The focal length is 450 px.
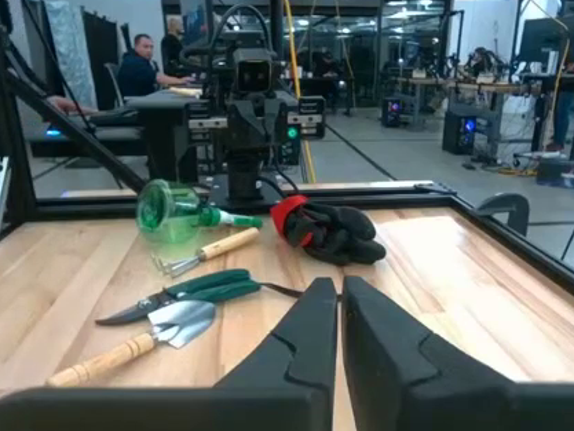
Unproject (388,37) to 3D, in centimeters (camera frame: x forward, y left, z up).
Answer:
(608.1, -140.1, 243.4)

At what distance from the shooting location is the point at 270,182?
0.78 metres

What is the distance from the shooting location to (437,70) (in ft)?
19.36

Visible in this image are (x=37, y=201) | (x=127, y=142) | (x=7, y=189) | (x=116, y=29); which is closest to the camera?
(x=7, y=189)

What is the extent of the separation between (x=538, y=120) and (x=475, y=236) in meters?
4.51

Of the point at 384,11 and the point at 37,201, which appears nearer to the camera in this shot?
the point at 37,201

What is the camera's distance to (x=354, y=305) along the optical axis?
0.286 ft

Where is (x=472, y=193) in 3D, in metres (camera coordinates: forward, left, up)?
(3.937, -1.662, 0.196)

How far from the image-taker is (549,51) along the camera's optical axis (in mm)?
4076

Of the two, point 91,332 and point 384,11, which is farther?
point 384,11

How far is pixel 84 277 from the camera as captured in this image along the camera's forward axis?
1.798ft

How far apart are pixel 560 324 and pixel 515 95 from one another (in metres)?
4.73

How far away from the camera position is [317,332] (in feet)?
0.24

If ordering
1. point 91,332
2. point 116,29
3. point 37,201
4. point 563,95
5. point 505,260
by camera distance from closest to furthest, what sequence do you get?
point 91,332
point 505,260
point 37,201
point 563,95
point 116,29

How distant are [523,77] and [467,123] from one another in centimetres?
96.4

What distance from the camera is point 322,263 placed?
22.51 inches

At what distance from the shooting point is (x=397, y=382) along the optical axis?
0.210 ft

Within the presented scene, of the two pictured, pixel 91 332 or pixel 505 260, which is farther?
pixel 505 260

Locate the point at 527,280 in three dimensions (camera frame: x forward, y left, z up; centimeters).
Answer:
(52.7, -29.1, -7.8)

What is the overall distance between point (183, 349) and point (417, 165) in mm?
4807

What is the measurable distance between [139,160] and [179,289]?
2.884ft

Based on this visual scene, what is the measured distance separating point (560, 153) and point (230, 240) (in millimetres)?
4910

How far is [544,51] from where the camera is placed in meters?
4.15
